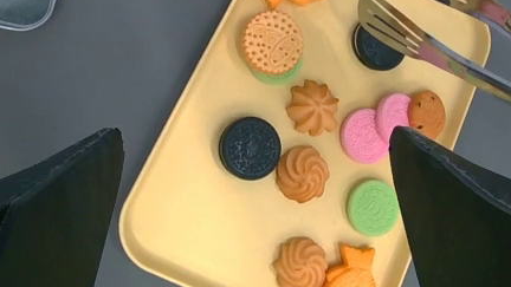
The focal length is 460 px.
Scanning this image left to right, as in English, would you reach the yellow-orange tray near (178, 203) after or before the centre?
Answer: Before
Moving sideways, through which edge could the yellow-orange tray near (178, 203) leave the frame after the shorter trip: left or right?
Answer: Left
